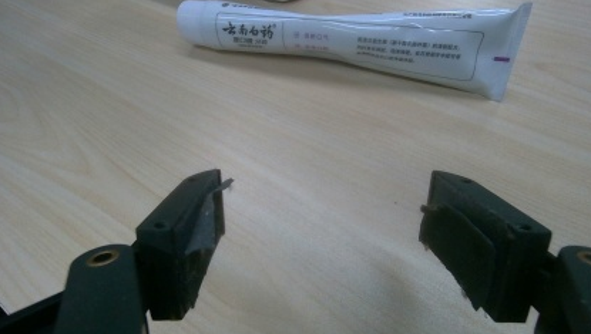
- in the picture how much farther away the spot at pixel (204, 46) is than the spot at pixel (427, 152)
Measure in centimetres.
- 6.0 centimeters
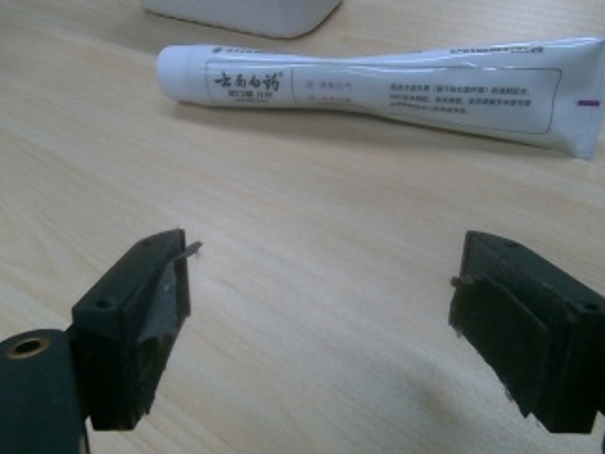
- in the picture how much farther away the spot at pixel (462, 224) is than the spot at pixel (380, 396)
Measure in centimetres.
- 3.2 centimeters
